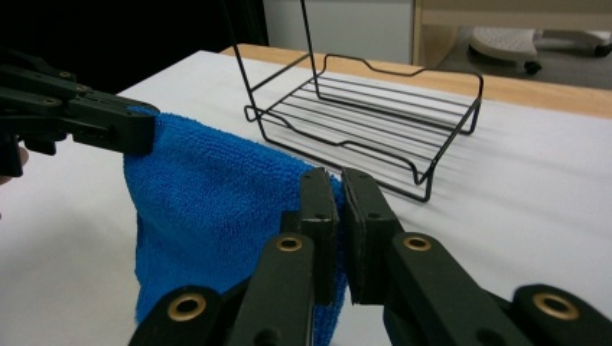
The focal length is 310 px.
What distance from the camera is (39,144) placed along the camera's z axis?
0.185 metres

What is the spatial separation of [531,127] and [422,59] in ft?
4.314

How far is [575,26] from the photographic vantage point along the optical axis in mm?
1073

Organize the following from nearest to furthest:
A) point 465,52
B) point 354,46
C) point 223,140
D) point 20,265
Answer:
point 223,140
point 20,265
point 354,46
point 465,52

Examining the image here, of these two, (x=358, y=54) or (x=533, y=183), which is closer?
(x=533, y=183)

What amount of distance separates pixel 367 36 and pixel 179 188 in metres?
1.514

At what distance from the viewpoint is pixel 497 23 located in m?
1.203

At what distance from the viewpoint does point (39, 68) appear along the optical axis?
18.3cm

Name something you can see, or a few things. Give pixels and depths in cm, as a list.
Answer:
- blue towel [210,209]: 15.7 cm

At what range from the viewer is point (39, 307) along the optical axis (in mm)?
249

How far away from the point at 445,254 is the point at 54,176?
0.480 meters

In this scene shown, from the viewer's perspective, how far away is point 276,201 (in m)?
0.131

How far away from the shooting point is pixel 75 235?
0.305 m

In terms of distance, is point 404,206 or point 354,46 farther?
point 354,46

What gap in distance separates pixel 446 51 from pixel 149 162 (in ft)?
6.456

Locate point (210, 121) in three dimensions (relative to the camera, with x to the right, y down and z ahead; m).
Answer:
(-0.131, -0.070, 0.431)

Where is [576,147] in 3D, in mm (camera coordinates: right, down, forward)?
(243, -22, 279)

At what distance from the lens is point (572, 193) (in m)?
0.244
